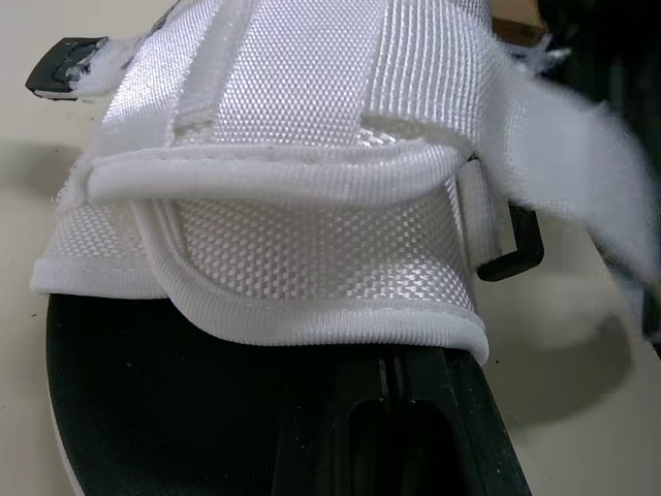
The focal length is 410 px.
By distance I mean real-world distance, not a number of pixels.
[request] What's the as-the-crow-flies distance from the point at (461, 141) to the point at (354, 225)?
[reply] 0.8 inches
[request] Between the point at (632, 432) and the point at (34, 205), what's the distance?
Options: 3.7 inches | 7.6 inches
[reply] 7.6 inches
[request] Estimate depth: the point at (521, 414).
Options: 2.3 inches | 4.5 inches
[reply] 4.5 inches
[request] depth of the point at (632, 432)
Options: 9.2 inches | 2.4 inches | 4.6 inches
[reply] 4.6 inches
[request] Which object lies further away from the lens, the point at (345, 149) or the point at (67, 81)?
Options: the point at (67, 81) | the point at (345, 149)
[reply] the point at (67, 81)
